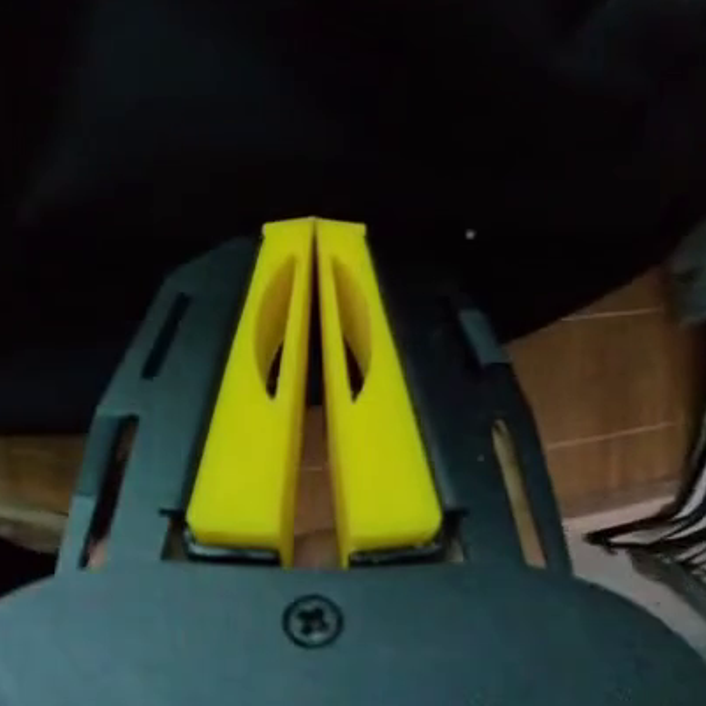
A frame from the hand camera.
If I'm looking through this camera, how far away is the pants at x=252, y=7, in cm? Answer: 15.6 centimetres.
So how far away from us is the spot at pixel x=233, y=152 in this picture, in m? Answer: 0.158 metres.
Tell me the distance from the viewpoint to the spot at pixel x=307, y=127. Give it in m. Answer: 0.163 metres.
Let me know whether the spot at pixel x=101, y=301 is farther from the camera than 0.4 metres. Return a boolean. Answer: False
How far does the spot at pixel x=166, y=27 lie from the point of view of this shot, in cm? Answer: 15.4 centimetres.
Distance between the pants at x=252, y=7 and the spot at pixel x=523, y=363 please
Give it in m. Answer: 0.195 metres.
